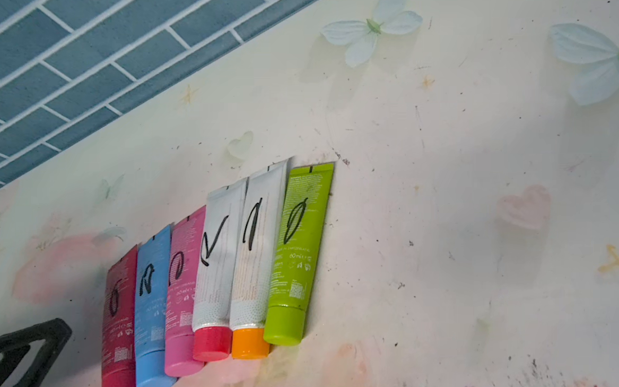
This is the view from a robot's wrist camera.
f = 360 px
* **the red tube at (118, 318) or the surface at (192, 28) nearer camera:** The red tube at (118, 318)
* **the surface at (49, 137) camera range:** 64.8 cm
* **the surface at (358, 222) distance from lens:** 30.9 cm
* **the surface at (491, 225) camera depth:** 25.0 cm
* **farther from viewpoint the surface at (153, 0) vs the surface at (395, 314):** The surface at (153, 0)
* **the surface at (88, 361) z-depth:** 41.0 cm
